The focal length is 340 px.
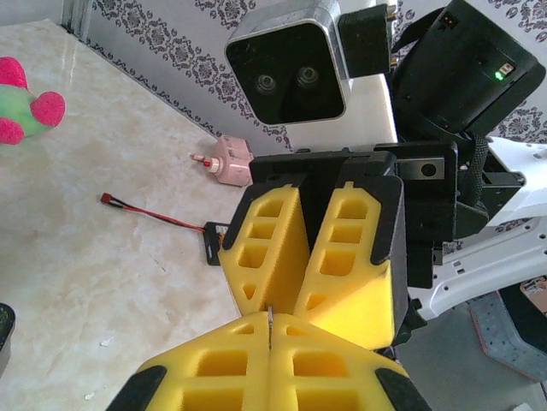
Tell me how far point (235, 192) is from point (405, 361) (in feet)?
1.345

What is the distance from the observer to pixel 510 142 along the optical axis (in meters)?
0.283

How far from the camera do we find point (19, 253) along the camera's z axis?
370mm

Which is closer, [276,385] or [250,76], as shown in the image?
[276,385]

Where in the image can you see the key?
(269, 313)

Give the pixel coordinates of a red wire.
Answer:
(153, 213)

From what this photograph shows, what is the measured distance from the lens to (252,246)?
5.06 inches

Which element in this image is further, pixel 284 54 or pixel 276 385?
pixel 284 54

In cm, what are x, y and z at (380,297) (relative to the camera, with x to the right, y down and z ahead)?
(3.5, 2.8, 10.5)

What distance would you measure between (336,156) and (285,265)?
56mm

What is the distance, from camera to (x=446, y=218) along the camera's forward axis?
146 mm

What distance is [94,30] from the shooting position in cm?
73.0

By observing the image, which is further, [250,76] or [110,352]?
[110,352]

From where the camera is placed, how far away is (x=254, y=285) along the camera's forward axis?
11.6 centimetres

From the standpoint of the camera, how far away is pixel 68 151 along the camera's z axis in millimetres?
489

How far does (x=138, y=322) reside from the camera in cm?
38.8

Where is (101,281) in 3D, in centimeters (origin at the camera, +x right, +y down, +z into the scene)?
(-19.8, 8.6, 39.6)

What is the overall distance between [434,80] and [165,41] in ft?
2.152

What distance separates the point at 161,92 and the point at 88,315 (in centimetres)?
55.0
